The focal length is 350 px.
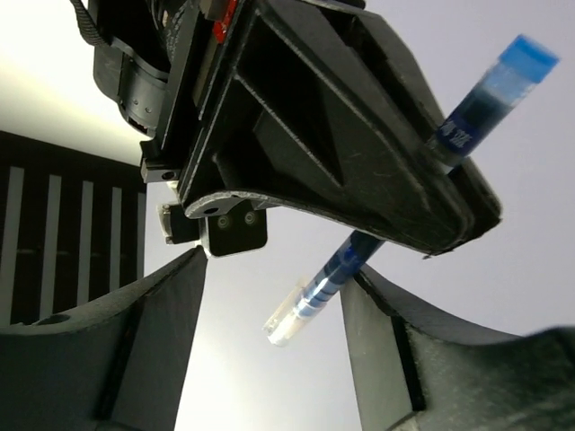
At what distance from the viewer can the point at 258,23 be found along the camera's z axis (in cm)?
9.4

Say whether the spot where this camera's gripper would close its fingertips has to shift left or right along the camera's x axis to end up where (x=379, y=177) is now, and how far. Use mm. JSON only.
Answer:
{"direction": "right", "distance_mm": 29}

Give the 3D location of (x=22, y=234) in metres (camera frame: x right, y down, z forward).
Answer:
(-1.273, 0.082, 1.680)

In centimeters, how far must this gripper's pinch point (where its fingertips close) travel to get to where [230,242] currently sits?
6.8

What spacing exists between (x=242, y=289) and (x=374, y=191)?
73.7 centimetres

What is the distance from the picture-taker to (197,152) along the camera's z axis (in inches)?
5.33

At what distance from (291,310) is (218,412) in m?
0.772

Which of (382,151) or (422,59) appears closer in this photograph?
(382,151)

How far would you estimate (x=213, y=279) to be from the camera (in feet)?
2.834

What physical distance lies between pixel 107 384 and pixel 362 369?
7.2 centimetres

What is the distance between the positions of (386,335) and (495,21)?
2.181 feet

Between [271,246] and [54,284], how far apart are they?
5.225ft

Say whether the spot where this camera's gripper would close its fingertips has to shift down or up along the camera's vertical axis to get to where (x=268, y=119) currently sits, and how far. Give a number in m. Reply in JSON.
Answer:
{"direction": "up", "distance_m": 0.051}

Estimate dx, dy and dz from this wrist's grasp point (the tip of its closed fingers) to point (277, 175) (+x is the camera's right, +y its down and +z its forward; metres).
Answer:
(0.003, -0.032, -0.026)

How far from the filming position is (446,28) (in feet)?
1.981

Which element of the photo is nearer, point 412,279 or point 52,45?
point 412,279

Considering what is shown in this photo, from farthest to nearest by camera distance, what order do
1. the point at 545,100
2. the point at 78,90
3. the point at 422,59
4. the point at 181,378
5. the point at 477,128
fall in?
the point at 78,90 > the point at 422,59 > the point at 545,100 > the point at 181,378 > the point at 477,128

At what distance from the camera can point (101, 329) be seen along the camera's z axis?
69 millimetres

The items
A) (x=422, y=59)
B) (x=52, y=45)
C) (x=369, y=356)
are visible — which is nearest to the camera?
(x=369, y=356)

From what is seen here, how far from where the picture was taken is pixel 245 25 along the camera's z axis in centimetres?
9.7

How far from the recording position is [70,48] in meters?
1.068

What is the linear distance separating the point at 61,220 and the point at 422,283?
6.082 feet

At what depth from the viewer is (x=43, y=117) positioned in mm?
1448

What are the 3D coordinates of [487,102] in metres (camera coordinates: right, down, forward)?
(0.041, -0.024, 0.071)

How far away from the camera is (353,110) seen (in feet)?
0.293

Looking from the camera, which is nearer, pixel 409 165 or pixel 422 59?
pixel 409 165

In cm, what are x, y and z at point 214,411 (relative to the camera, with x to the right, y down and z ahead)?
(-16.4, 44.3, 79.6)
